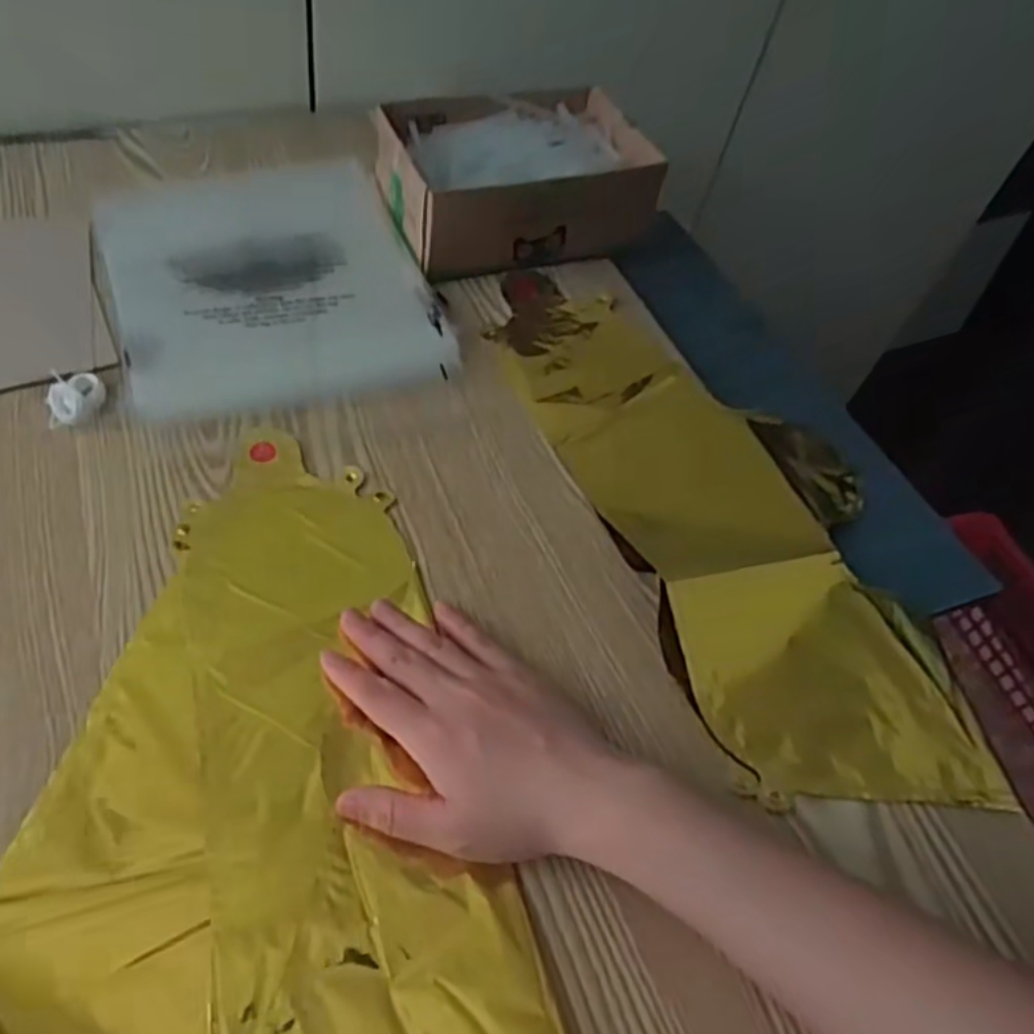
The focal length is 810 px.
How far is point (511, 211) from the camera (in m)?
0.576
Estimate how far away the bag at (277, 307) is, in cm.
56.8
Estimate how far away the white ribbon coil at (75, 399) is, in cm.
48.6
